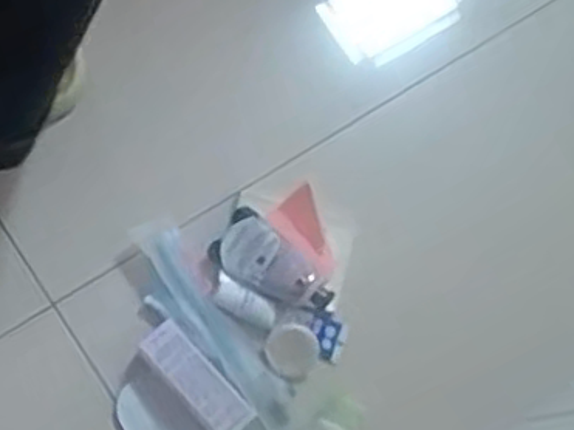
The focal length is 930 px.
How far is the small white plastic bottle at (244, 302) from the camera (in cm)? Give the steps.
Opposite edges: (215, 285), (276, 325)
Physical size ≈ 5.7 cm
Size in the image = √((276 - 215)² + (325 - 285)²) = 73 px
Depth = focal length × physical size / size in the image = 930 × 5.7 / 73 = 72.6 cm
